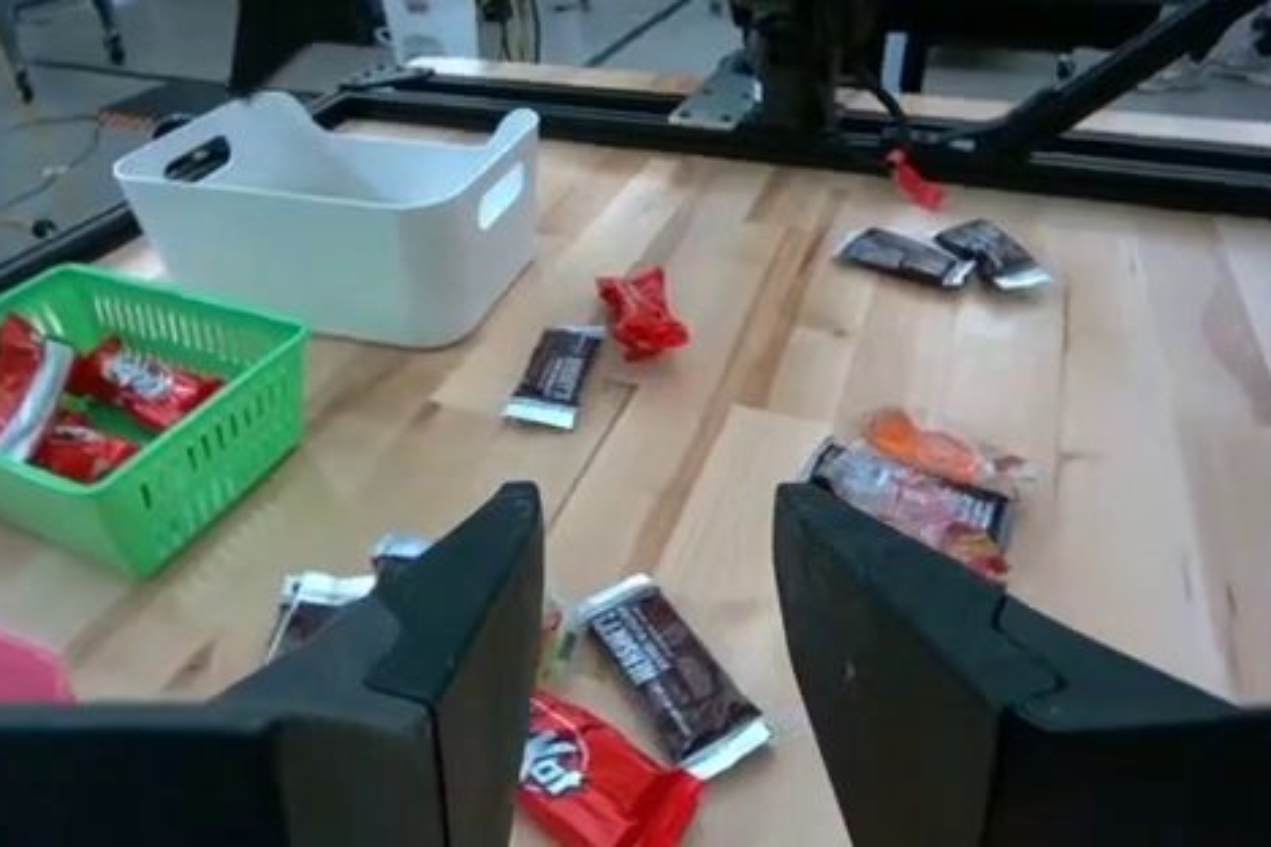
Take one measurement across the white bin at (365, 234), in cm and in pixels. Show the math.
Physical size: about 20.4 cm
Edges: (131, 205), (532, 232)
Apparent size = sqrt((532 - 131)^2 + (232 - 205)^2) = 402 px
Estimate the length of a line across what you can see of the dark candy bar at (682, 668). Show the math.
Physical size: about 2.5 cm
Edges: (639, 697), (707, 652)
Apparent size = sqrt((707 - 639)^2 + (697 - 652)^2) = 82 px
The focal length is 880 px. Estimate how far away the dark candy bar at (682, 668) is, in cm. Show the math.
Depth = focal length * physical size / apparent size = 880 * 2.5 / 82 = 26.8 cm
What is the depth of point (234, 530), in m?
0.338
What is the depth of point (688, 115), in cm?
64.2
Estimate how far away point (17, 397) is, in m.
0.361
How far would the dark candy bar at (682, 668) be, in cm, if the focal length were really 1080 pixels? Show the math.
Depth = focal length * physical size / apparent size = 1080 * 2.5 / 82 = 32.9 cm
